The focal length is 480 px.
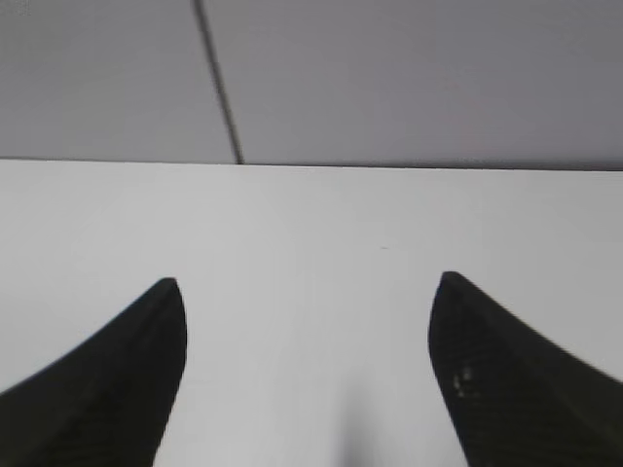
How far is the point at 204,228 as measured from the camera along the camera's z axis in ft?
0.950

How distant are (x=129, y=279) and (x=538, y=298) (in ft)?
0.730

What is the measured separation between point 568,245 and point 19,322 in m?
0.303

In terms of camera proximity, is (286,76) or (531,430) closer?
(531,430)

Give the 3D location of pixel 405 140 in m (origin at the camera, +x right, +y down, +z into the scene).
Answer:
(0.056, -0.046, 0.290)

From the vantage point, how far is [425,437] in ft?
0.712

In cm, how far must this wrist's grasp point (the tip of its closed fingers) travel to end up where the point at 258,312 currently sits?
14.1

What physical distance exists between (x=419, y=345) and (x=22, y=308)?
0.718ft

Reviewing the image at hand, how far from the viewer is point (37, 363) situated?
25.2cm

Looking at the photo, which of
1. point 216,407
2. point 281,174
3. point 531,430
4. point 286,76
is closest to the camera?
point 531,430

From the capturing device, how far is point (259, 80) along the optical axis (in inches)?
10.30

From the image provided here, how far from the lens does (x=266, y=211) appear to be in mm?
292

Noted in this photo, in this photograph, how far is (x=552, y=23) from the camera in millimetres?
221

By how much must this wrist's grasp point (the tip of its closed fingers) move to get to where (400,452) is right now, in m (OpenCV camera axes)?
(0.040, 0.080, 0.094)

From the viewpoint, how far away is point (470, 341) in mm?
99

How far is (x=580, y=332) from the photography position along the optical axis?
0.236m

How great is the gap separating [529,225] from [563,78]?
80 mm

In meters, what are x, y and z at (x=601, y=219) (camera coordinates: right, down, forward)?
(0.160, 0.002, 0.268)

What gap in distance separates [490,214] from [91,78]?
0.240 m

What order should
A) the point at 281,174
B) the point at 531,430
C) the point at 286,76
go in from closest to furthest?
the point at 531,430 → the point at 286,76 → the point at 281,174

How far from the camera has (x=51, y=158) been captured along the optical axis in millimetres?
338

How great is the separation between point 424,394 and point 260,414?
79mm

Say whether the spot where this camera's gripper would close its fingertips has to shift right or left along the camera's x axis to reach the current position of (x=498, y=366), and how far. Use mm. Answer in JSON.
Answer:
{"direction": "right", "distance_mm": 35}

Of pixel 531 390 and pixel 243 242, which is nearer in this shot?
pixel 531 390

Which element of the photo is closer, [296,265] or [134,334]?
[134,334]

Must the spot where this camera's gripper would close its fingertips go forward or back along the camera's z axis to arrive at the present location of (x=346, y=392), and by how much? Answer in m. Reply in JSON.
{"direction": "forward", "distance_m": 0.109}

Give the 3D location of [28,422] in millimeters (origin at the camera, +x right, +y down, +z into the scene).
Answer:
(-37, 27, 63)
